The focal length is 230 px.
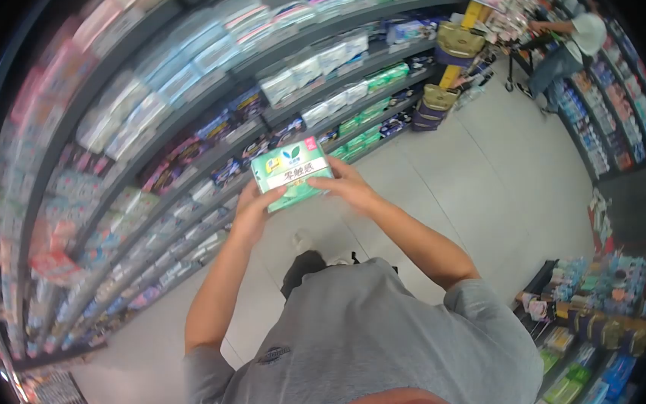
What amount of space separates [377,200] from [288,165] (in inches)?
6.56

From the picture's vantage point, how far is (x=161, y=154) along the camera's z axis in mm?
584

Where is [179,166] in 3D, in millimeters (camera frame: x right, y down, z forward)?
(-473, -128, 664)

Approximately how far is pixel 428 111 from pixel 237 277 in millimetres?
1249

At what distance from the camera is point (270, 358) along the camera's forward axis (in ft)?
0.78

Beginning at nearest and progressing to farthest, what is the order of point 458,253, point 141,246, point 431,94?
point 458,253 < point 141,246 < point 431,94

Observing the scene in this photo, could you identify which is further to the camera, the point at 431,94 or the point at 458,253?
the point at 431,94

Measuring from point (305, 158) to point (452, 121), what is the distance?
1351mm

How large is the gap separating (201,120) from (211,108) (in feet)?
0.14

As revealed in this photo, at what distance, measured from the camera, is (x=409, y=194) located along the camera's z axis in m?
1.50

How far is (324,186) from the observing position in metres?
0.40

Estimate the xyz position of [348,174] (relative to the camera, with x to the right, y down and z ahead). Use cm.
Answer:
(4.6, -5.0, 42.3)

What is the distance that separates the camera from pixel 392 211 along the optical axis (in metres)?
0.40

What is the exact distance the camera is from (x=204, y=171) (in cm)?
70.0

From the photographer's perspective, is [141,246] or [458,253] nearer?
[458,253]

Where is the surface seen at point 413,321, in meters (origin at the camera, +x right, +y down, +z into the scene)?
(0.108, 0.139, 0.236)

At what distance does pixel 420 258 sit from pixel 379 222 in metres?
0.10

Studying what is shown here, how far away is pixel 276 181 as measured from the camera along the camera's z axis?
1.324 feet

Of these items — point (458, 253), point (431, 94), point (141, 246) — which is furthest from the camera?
point (431, 94)

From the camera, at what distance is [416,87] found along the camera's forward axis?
1076 mm

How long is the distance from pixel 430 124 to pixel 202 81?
1.28 m

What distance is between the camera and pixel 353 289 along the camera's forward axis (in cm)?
37.4
